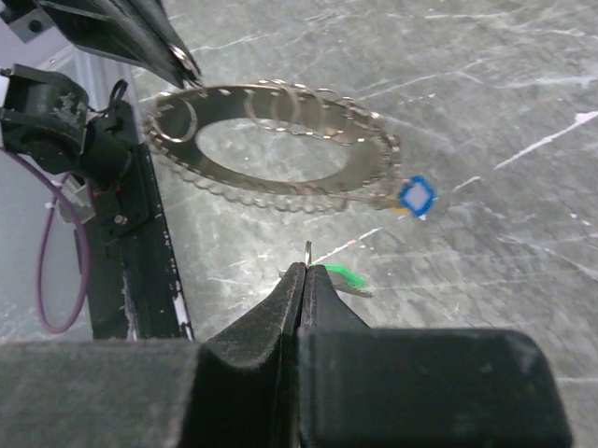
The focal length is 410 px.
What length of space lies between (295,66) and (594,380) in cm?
42.2

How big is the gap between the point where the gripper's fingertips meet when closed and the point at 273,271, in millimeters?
260

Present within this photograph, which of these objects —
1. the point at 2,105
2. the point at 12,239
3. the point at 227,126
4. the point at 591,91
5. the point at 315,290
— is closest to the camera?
the point at 315,290

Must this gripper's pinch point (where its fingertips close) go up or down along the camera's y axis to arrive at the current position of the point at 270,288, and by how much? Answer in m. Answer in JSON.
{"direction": "down", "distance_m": 0.046}

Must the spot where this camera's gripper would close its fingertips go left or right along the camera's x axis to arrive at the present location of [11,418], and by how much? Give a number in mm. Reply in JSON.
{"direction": "left", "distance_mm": 25}

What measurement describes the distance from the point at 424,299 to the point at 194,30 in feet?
1.578

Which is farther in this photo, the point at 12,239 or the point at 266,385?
the point at 12,239

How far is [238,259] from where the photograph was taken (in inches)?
16.78

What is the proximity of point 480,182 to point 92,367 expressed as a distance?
37.0 centimetres

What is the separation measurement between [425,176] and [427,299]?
0.376ft

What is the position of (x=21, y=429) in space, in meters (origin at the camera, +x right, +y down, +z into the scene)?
(-0.020, 0.015, 0.031)

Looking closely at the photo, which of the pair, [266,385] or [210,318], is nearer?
[266,385]

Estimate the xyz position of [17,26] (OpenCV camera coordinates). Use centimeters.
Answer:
(-13.6, -9.6, 20.3)

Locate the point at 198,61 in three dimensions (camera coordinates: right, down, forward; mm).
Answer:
(-134, -219, 551)

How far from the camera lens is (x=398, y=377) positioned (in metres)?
0.031

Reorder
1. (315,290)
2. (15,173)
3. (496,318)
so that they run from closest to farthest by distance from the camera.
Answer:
(315,290) < (496,318) < (15,173)

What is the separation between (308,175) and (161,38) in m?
0.262

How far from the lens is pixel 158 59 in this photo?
175 mm

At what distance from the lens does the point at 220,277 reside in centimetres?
42.8

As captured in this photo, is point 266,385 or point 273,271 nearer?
point 266,385

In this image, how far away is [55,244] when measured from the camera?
53.6cm

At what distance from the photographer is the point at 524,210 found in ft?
1.086

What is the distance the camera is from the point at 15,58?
693 mm

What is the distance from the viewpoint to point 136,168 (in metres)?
0.514

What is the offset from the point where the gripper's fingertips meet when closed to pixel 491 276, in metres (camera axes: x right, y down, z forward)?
(0.155, 0.026, 0.176)

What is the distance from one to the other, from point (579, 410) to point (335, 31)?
44.1 centimetres

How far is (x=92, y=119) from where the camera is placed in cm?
57.3
